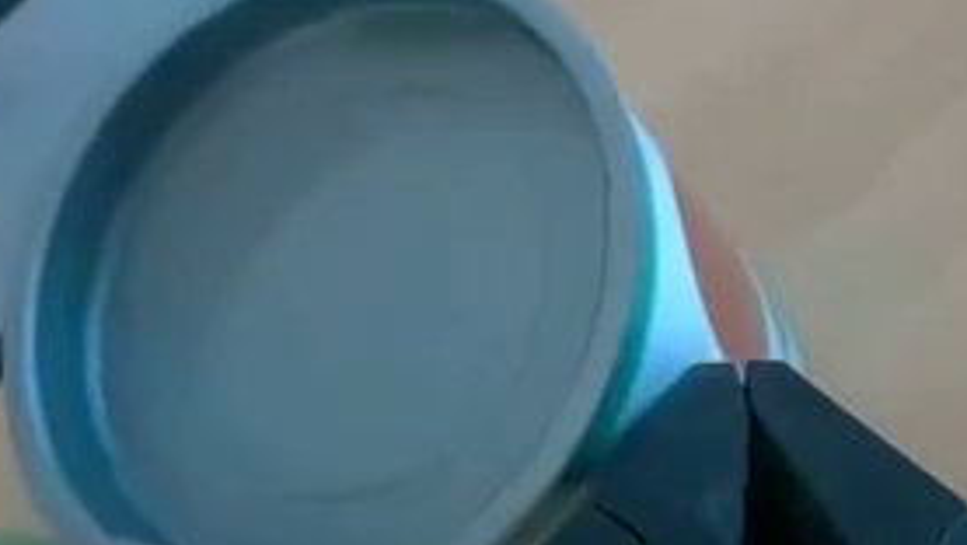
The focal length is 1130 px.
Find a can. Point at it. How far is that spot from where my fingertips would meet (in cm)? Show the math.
Where the fingertips would meet: pixel (732, 415), depth: about 11.0 cm
Can: pixel (389, 277), depth: about 10.9 cm
Forward = object depth - fingertip depth = 10.9 - 11.0 = -0.1 cm
Right of the fingertips: about -3.3 cm
Down from the fingertips: about -1.3 cm
Distance = sqrt(forward^2 + right^2 + down^2) = sqrt((-0.1)^2 + (-3.3)^2 + (-1.3)^2) = 3.5 cm
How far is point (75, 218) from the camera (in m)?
0.117
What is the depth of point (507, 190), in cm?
10.8
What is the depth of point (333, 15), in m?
0.117
